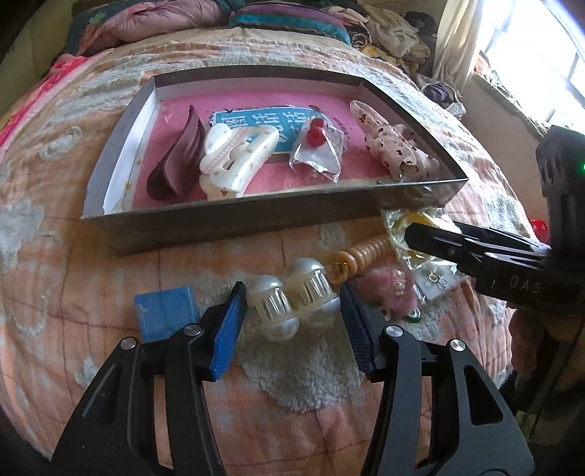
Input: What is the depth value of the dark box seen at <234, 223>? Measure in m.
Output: About 0.121 metres.
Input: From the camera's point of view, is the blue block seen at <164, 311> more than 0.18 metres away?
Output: Nope.
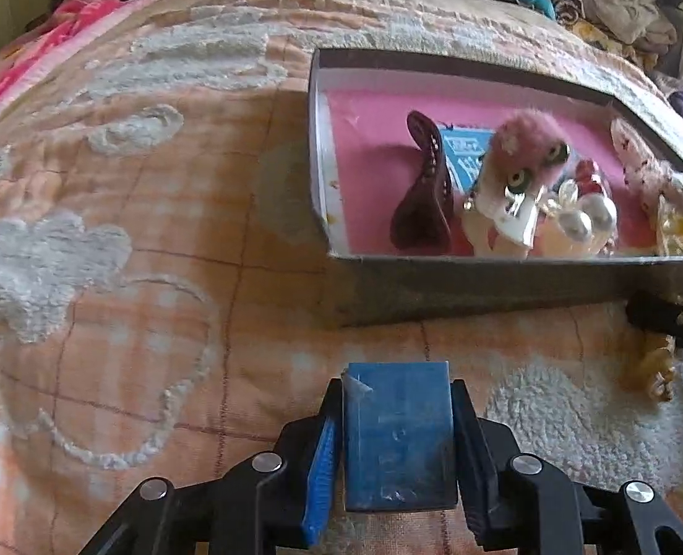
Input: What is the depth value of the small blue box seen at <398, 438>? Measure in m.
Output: About 0.090 metres.
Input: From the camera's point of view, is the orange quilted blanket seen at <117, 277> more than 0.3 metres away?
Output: Nope.
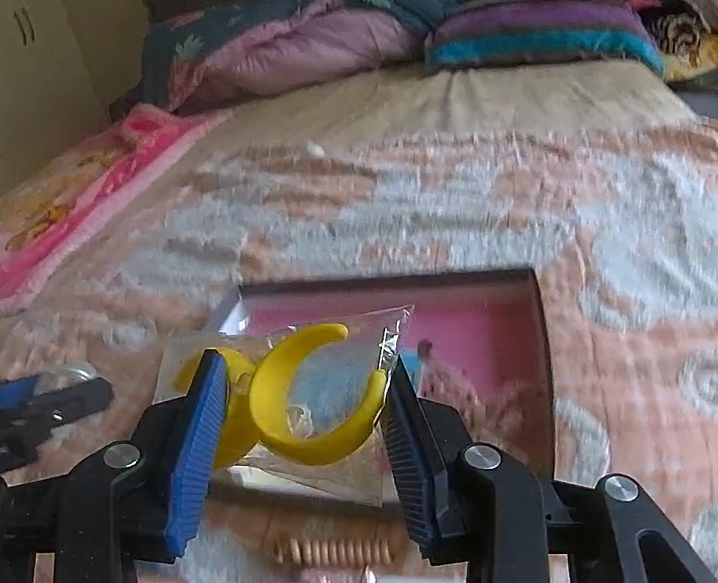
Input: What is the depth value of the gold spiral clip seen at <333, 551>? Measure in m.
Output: About 0.273 metres.
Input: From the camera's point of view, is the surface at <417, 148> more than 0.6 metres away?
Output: Yep.
